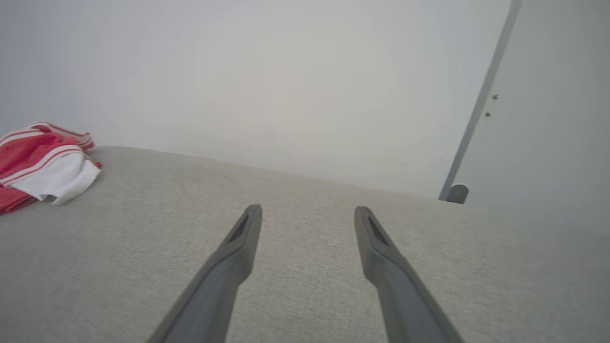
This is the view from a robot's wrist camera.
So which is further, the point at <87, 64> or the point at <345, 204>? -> point at <87, 64>
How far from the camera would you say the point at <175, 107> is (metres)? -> 0.671
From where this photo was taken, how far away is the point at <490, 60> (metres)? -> 0.415
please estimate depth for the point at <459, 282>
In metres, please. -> 0.228
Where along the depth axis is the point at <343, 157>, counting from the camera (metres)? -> 0.596
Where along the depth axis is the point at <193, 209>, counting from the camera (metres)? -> 0.320
